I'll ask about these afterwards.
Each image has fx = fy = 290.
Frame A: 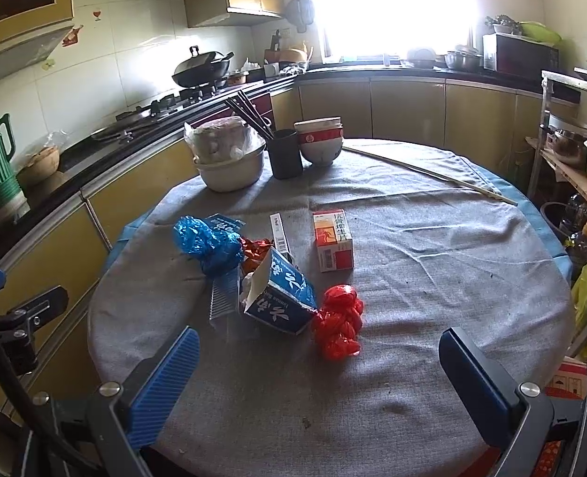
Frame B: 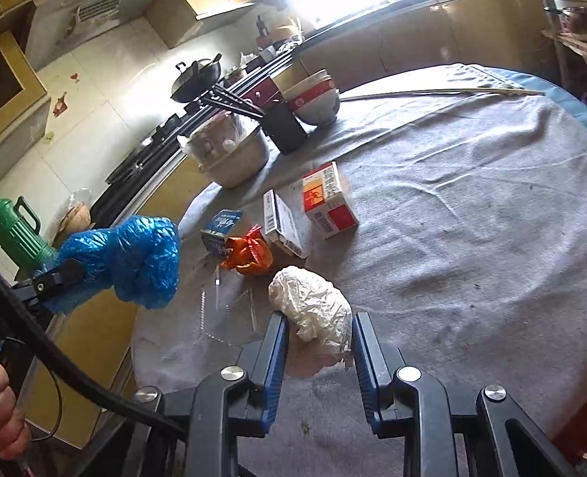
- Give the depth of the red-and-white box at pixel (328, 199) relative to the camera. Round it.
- 30 cm
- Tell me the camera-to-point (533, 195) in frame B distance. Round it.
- 20 cm
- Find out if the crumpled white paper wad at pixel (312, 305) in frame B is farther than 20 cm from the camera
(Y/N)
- N
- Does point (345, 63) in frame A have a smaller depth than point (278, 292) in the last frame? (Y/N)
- N
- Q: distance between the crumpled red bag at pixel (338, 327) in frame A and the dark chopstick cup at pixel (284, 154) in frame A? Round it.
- 47 cm
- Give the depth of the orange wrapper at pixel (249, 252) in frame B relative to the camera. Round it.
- 35 cm
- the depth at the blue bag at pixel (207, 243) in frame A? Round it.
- 35 cm
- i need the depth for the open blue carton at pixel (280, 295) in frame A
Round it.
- 29 cm
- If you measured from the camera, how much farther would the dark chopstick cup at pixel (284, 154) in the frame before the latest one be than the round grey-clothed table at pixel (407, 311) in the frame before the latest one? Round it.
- 33 cm
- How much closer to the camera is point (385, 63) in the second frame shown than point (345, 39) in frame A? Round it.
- 52 cm
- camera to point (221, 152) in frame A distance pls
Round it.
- 60 cm
